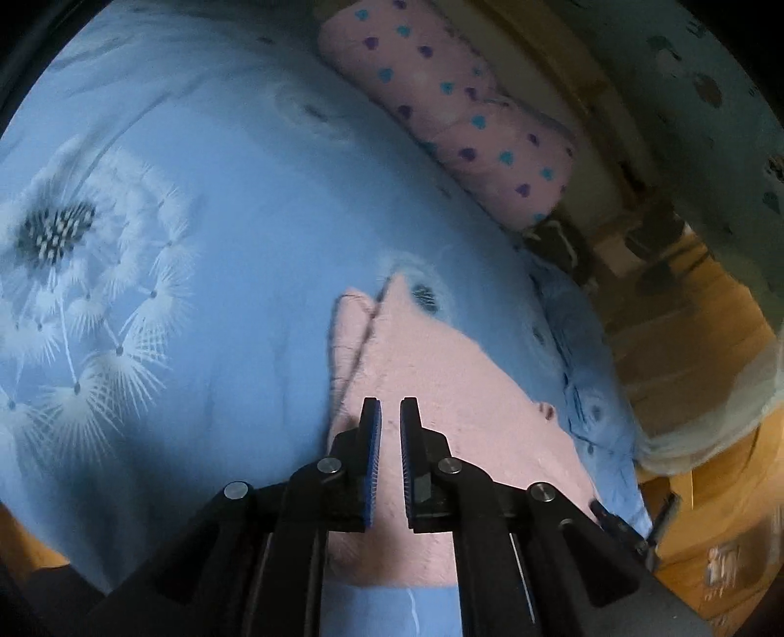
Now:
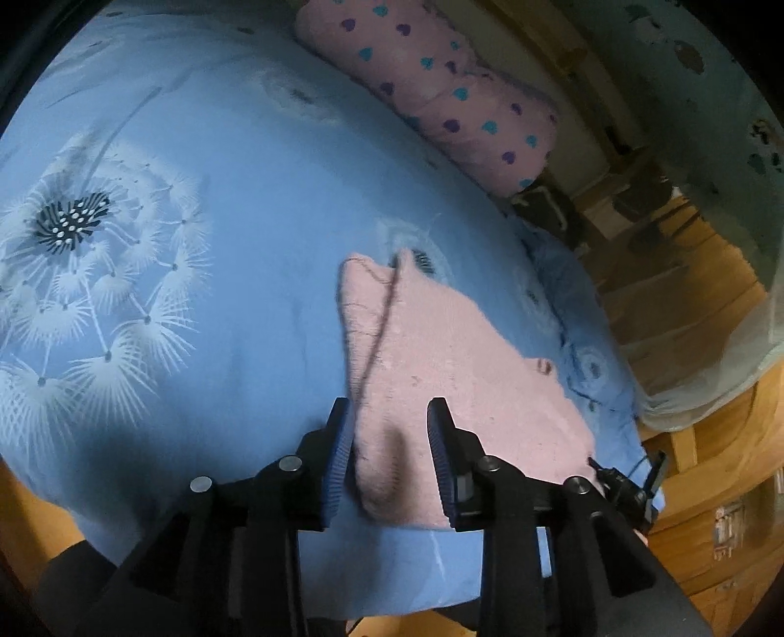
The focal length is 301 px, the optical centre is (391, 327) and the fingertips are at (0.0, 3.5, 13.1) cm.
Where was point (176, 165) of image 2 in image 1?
[172, 179]
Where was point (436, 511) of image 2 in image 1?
[413, 573]
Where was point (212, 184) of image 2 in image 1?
[206, 203]
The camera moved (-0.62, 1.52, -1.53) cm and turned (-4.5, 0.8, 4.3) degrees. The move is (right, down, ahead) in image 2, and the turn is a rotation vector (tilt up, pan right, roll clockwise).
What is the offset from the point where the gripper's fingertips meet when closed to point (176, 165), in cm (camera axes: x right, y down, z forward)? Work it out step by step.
In image 1: (172, 179)
Lens distortion: too large to triangulate
Estimated depth ≈ 15.0 cm
Right of the camera ≈ -15.3 cm
Down from the camera ≈ -11.6 cm
From the fingertips = (right, down, depth) - fingertips = (-15.3, -11.6, 15.0) - (0.0, 3.5, 13.1) = (-15.3, -15.1, 1.9) cm
Is that point where the fingertips would close? no
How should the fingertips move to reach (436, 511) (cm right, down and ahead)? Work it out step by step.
In image 1: (413, 573)
Lens distortion: too large to triangulate
Estimated depth ≈ 14.7 cm
Right of the camera ≈ 2.6 cm
Down from the camera ≈ 10.4 cm
From the fingertips = (right, down, depth) - fingertips = (2.6, 10.4, 14.7) - (0.0, 3.5, 13.1) = (2.6, 6.9, 1.6) cm
Is that point where the fingertips would close? no
